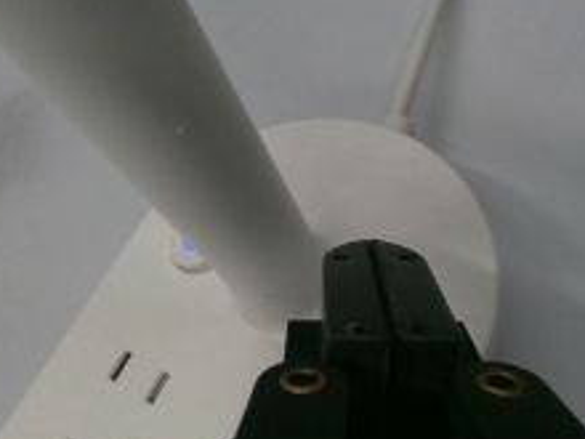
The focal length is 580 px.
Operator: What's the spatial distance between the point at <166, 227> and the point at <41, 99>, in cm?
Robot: Somewhere around 13.3 cm.
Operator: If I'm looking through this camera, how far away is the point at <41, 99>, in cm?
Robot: Its depth is about 26.0 cm.
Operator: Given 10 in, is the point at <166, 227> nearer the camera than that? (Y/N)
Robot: Y
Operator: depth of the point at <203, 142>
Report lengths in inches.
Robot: About 3.3 in from the camera.
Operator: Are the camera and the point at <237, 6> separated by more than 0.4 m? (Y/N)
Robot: N
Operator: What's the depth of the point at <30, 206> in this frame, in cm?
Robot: About 23.0 cm.
